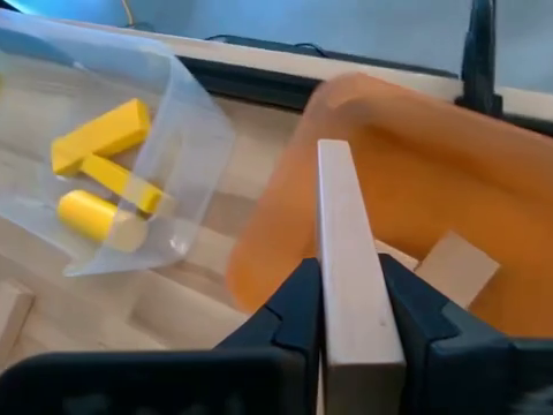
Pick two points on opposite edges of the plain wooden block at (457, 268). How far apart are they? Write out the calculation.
Physical size ≈ 3.1 cm
Endpoints: (432, 250), (483, 288)
Size in the image = √((483 - 432)² + (288 - 250)²) = 64 px
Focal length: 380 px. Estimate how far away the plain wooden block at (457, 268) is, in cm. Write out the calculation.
Distance from the camera = focal length · physical size / size in the image = 380 · 3.1 / 64 = 18.4 cm
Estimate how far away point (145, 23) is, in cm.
154.9
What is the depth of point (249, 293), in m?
0.19
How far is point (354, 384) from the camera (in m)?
0.07
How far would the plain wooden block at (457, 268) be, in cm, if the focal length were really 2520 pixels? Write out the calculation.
Distance from the camera = focal length · physical size / size in the image = 2520 · 3.1 / 64 = 122.1 cm
